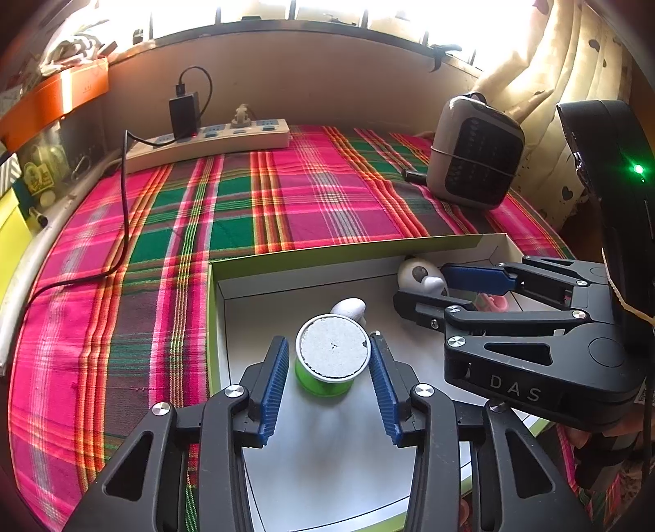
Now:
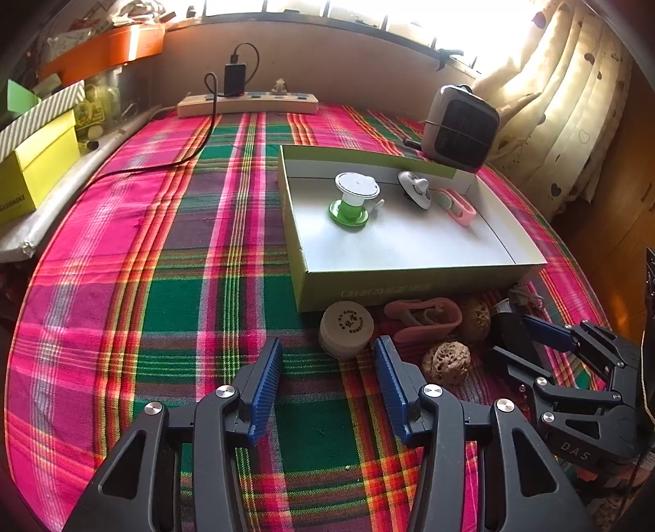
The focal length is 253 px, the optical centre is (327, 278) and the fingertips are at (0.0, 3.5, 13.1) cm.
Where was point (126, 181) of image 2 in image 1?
[60, 299]
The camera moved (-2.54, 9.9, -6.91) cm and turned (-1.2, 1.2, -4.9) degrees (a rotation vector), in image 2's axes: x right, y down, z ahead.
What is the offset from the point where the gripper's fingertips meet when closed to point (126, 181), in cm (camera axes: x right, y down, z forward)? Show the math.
Match in image 1: (60, 299)
Lens distortion: too large to triangulate
Estimated depth ≈ 18.9 cm
Right of the camera ≈ -21.3 cm
Down from the camera ≈ -10.3 cm
Offset = (right, down, depth) - fingertips = (-21.3, -10.3, 18.9) - (0.0, 3.5, 13.1) = (-21.3, -13.8, 5.8) cm
Would the fingertips close on that exact spot? no
